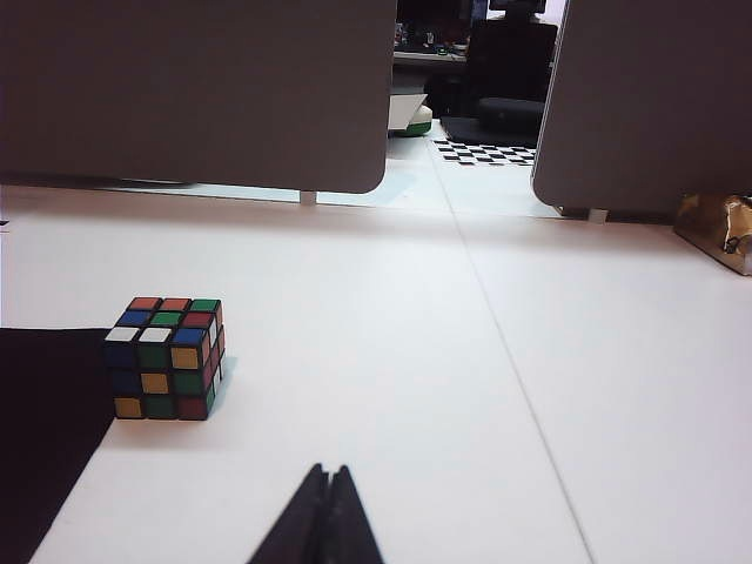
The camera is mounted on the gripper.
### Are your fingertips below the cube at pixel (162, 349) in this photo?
Yes.

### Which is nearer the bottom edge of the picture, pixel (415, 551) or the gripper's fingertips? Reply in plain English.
Pixel (415, 551) is closer to the bottom edge than the gripper's fingertips.

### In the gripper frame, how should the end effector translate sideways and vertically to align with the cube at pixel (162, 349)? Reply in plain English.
To center the cube at pixel (162, 349) on the tool axis, the gripper moves 12.6 centimetres to the left and 12.0 centimetres down.

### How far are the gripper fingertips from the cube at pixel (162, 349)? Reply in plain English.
Measured at the fingertips, my distance to the cube at pixel (162, 349) is 25.5 centimetres.

